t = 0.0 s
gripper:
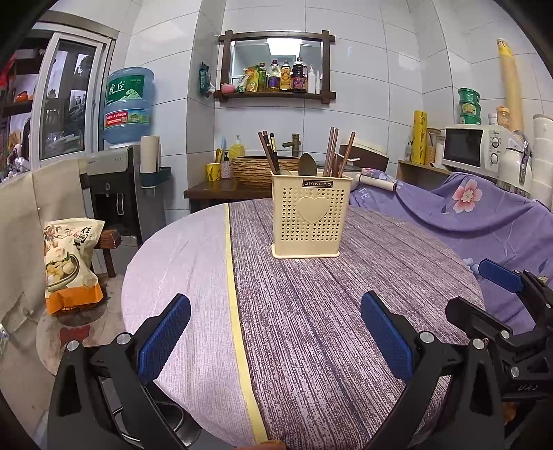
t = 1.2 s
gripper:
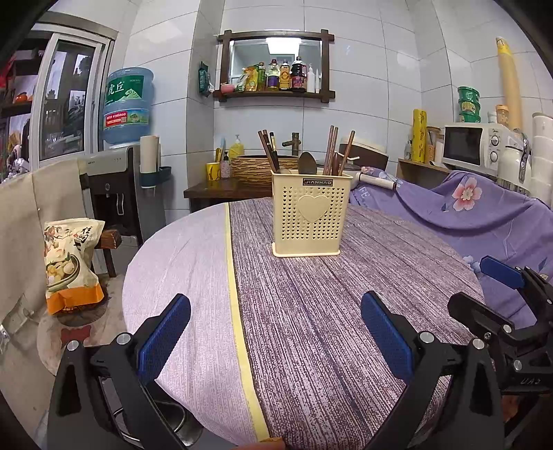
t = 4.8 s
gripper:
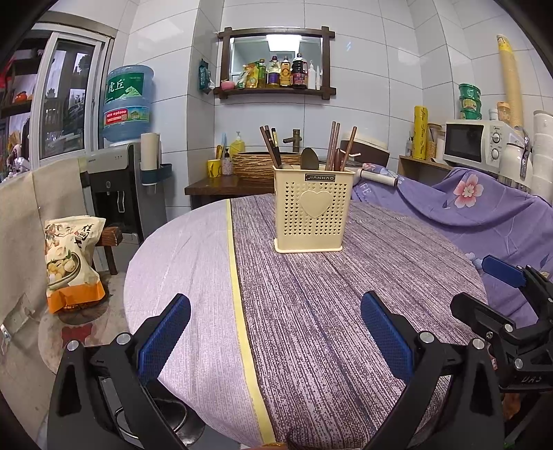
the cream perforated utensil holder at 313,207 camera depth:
14.3 inches
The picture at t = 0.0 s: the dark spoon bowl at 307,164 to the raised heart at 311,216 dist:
4.1 inches
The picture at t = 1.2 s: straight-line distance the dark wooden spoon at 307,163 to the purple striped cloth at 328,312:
10.5 inches
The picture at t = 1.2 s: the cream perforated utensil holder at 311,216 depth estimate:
14.5 inches
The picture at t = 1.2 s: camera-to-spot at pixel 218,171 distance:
48.0 inches
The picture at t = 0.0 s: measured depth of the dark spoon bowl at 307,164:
15.3 inches
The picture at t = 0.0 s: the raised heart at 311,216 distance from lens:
14.4 inches
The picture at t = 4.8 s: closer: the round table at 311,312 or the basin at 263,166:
the round table
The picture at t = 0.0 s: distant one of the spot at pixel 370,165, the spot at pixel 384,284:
the spot at pixel 370,165
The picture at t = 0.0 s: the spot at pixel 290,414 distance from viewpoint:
5.3 inches
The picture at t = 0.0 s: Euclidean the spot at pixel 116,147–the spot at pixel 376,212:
45.8 inches
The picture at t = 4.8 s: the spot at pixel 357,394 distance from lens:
5.7 inches
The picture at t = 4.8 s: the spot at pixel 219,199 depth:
40.1 inches
